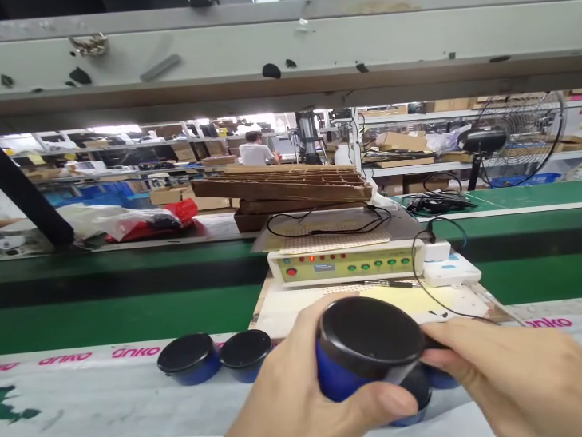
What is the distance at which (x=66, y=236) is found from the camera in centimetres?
89.0

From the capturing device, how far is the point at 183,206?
3.431 ft

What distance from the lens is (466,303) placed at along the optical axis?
1.061ft

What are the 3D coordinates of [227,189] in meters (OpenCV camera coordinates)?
(-0.165, -0.102, 0.718)

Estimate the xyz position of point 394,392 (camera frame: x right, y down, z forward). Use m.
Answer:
(0.042, 0.096, 0.092)

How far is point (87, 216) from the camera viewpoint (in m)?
1.009

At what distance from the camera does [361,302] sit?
0.483ft

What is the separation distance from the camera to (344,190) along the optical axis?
67.2 centimetres

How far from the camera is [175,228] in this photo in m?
0.906

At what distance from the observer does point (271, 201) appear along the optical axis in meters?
0.764

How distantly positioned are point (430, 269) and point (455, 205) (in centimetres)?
50.7

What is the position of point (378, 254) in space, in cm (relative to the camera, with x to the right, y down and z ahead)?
(14.7, 8.0, 39.5)

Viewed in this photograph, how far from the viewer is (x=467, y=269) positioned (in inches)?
14.61
